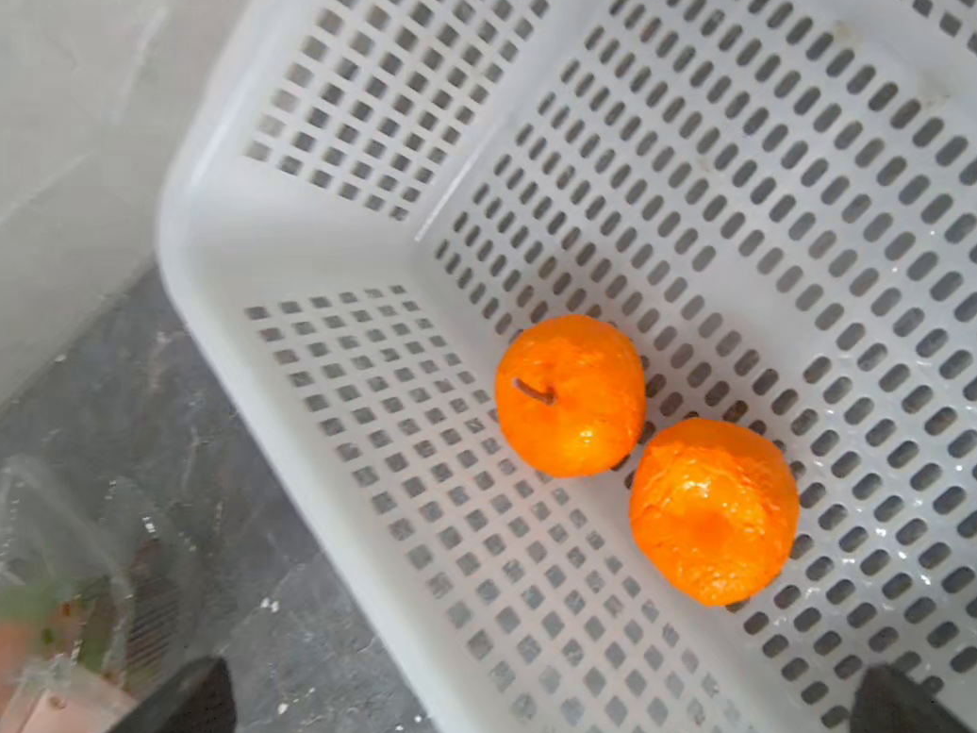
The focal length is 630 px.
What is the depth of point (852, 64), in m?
0.23
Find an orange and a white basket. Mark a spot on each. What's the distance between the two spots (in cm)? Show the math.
Orange: at (712, 508), depth ≈ 20.8 cm
White basket: at (964, 91), depth ≈ 21.4 cm
Offset in the image plane ≈ 15.6 cm
Depth offset = 21.4 - 20.8 = 0.6 cm
Straight-line distance = sqrt(offset in the image plane^2 + depth offset^2) = sqrt(15.6^2 + 0.6^2) = 15.6 cm
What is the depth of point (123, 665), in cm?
39.4
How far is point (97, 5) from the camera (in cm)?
24.7
